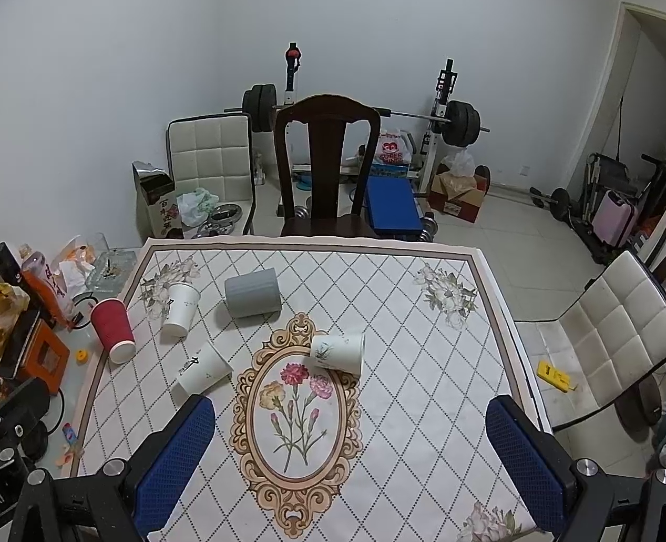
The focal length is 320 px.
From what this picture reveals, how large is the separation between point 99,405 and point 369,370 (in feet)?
1.738

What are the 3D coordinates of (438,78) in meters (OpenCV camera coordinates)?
(0.708, -1.375, 1.909)

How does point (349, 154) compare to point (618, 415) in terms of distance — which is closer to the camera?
point (618, 415)

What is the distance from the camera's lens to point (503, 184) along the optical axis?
8.378ft

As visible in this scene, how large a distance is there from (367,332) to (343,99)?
0.942 meters

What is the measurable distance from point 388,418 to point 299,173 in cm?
215.5

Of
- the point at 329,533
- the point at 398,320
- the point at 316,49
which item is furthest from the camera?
the point at 316,49

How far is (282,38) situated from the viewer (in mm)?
1676

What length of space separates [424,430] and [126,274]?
752 mm

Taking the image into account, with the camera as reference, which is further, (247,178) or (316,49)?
(316,49)

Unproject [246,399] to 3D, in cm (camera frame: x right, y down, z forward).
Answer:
(-14.8, 21.3, 50.4)

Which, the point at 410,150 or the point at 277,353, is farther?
the point at 410,150

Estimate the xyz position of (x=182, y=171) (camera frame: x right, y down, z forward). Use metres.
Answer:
(-0.710, -0.479, 1.366)

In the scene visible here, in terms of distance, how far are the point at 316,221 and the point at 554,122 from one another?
2289 millimetres

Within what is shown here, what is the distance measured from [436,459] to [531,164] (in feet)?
9.246

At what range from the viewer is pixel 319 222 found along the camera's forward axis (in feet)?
4.651

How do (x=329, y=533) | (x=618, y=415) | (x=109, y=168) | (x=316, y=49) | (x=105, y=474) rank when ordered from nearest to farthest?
1. (x=105, y=474)
2. (x=329, y=533)
3. (x=109, y=168)
4. (x=618, y=415)
5. (x=316, y=49)

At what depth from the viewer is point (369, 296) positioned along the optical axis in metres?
0.682

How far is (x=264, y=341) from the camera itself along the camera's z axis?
59.0 centimetres

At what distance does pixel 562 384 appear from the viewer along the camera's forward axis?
32.70 inches

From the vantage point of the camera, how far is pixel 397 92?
6.569 feet

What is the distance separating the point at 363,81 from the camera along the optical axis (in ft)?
6.364

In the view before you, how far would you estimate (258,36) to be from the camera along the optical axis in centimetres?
164.9
